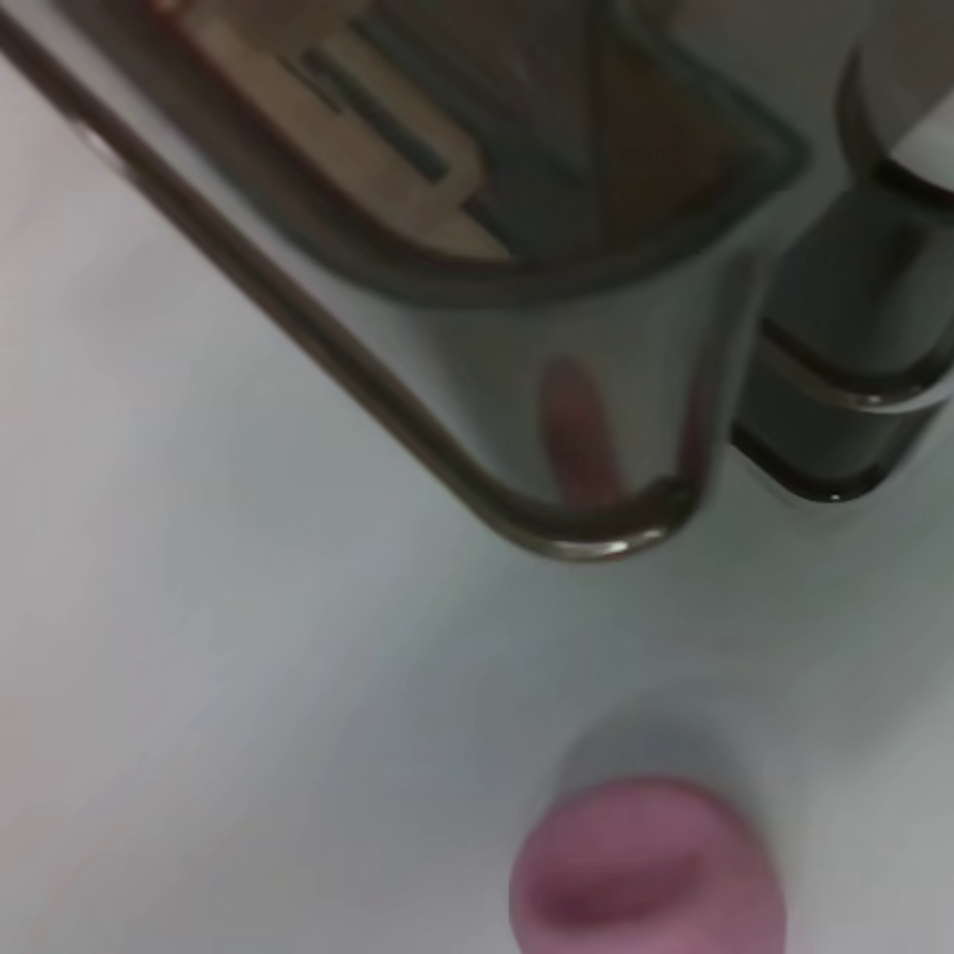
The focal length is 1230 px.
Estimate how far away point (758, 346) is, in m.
0.24
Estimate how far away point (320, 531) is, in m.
0.35
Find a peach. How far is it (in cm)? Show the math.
Position in the image: (648, 883)
Endpoints: (515, 865), (774, 865)
Apparent size = 774 - 515 = 259 px
Actual size ≈ 6.6 cm
Distance from the camera = focal length * actual size / apparent size = 1230 * 6.6 / 259 = 31.3 cm
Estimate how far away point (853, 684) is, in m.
0.33
